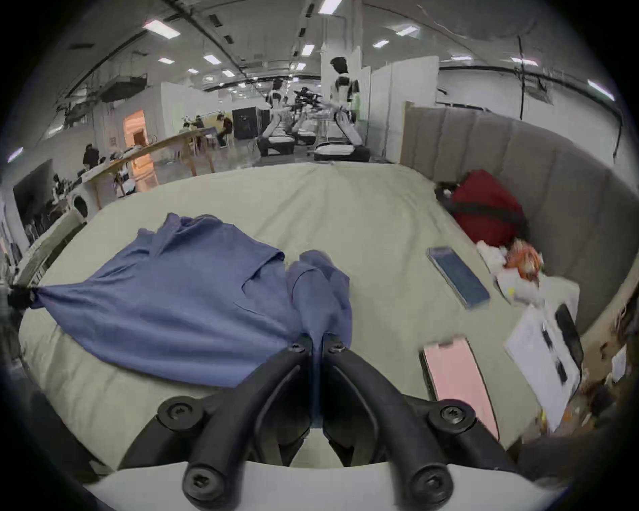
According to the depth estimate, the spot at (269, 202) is twenty inches from the camera.
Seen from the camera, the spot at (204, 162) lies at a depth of one hundred forty-five inches.
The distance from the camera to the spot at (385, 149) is one hundred eight inches.
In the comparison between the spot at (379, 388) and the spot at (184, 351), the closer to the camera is the spot at (379, 388).
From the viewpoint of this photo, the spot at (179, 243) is ten inches away.
